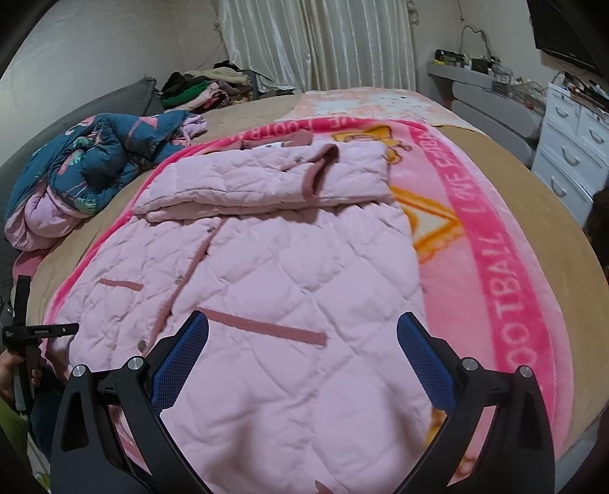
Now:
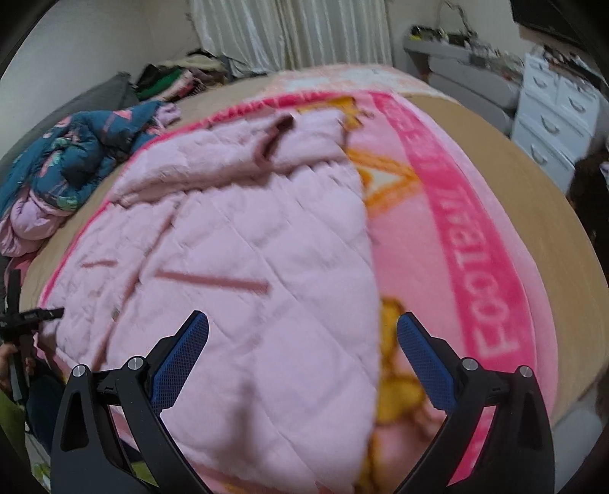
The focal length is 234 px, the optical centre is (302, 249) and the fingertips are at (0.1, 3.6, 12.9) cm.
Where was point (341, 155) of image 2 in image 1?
[390, 196]
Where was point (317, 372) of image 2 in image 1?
[376, 425]
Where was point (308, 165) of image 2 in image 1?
[356, 204]
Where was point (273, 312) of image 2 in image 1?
[333, 366]
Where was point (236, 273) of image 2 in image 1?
[288, 320]
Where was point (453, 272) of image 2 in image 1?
[493, 322]
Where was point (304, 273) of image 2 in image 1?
[362, 325]
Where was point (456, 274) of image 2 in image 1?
[495, 325]
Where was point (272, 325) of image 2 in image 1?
[330, 378]
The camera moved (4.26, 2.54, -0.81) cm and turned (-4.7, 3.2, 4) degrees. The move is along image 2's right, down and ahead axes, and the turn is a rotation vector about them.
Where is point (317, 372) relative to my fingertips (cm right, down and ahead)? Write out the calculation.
Match in image 1: (376, 425)
Lens distortion: too large to triangulate
Depth ≈ 14.0 cm
Right of the camera ≈ 1.0 cm
Down from the camera ≈ 8.2 cm
Offset = (right, down, depth) − fingertips = (1.0, 8.2, 14.0) − (0.1, 3.6, 12.9) = (0.9, 4.6, 1.1) cm
Between the fingers? no
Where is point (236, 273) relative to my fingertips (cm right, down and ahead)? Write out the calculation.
Match in image 1: (288, 320)
Lens distortion: small
Corrected for the turn = (288, 320) rotated by (4.7, -3.2, -4) degrees = (280, 301)
Parallax in x = 280 − 236 = 44 px
Pixels from centre = 280 − 302 = -22 px
Depth = (focal length × move right − pixels from centre × move ahead) ÷ parallax = (234 × 4.26 − (-22) × (-0.81)) ÷ 44 = (996.84 − 17.82) ÷ 44 = 979.02 ÷ 44 = 22.3 cm
Right of the camera ≈ -6.5 cm
Down from the camera ≈ 2.3 cm
Offset = (right, down, depth) − fingertips = (-6.5, 2.3, 22.3) − (0.1, 3.6, 12.9) = (-6.6, -1.3, 9.4) cm
Between the fingers? no
